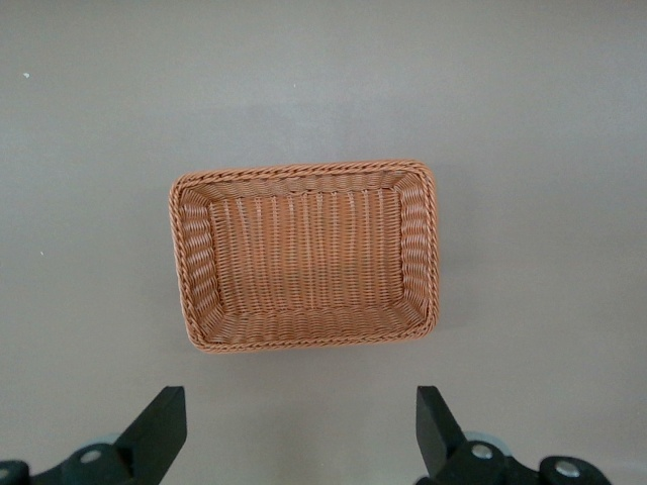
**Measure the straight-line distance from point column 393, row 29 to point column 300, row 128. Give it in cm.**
18.3

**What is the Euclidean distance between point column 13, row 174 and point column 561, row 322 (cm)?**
83.0

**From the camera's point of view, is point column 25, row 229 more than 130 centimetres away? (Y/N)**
N

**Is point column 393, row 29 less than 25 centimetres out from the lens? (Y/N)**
N

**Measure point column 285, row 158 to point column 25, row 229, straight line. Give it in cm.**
38.7

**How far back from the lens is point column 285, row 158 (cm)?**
55.1

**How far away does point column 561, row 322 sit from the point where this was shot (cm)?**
59.6

